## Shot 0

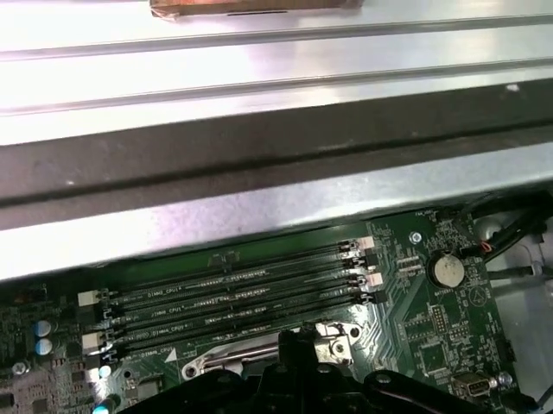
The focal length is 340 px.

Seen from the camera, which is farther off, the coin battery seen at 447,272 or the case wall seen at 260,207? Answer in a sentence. I'd go with the coin battery.
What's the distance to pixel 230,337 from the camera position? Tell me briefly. Roughly 19.0 centimeters from the viewpoint.
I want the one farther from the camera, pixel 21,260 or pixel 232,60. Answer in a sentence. Pixel 232,60 is further away.
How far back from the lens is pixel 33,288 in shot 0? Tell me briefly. Roughly 18.1 centimeters.
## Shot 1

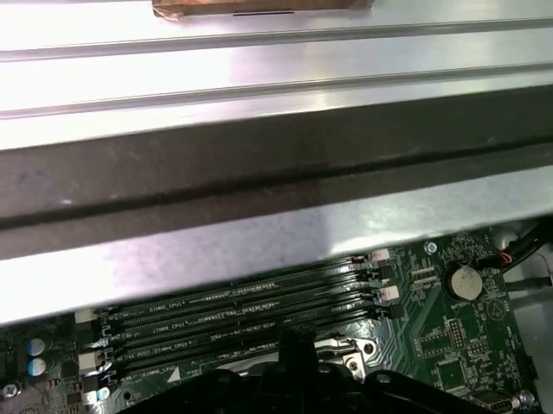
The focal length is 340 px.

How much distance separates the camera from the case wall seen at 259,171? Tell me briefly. Estimated at 4.0 centimeters.
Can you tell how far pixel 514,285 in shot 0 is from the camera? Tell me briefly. 23.9 centimeters from the camera.
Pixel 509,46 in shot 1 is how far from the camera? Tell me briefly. 25.8 centimeters or so.
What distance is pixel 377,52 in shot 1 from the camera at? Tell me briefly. Looks like 24.4 centimeters.
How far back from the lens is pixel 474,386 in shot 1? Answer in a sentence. That's 19.5 centimeters.
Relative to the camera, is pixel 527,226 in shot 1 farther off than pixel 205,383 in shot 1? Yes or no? Yes.
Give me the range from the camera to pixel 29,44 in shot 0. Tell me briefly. Depth: 21.6 centimeters.
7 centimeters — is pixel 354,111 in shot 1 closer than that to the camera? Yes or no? Yes.
